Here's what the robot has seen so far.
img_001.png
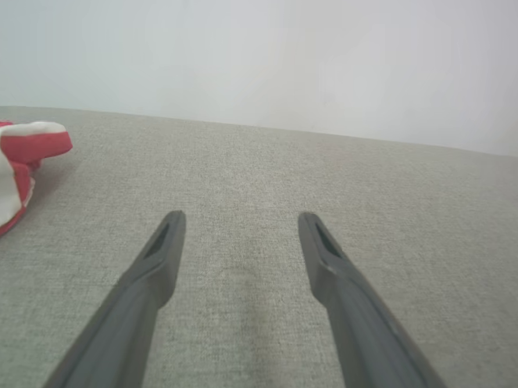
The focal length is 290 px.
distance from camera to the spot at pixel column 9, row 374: 9.9 cm
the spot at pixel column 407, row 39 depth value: 52.5 cm
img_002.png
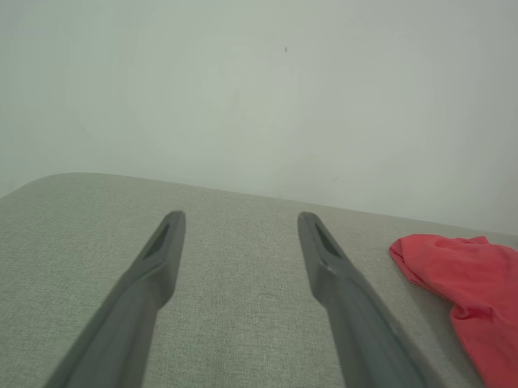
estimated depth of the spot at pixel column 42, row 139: 59.9 cm
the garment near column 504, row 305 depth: 24.7 cm
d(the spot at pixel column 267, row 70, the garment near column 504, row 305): 52.7 cm
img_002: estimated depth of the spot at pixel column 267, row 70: 59.3 cm
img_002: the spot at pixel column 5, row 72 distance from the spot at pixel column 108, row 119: 23.2 cm
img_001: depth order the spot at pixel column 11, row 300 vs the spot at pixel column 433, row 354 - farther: the spot at pixel column 433, row 354
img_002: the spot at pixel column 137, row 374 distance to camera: 6.0 cm
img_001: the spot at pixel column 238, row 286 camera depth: 15.2 cm
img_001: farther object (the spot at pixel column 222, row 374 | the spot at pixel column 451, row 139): the spot at pixel column 451, row 139
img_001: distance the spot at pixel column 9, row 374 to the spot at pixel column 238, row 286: 10.9 cm
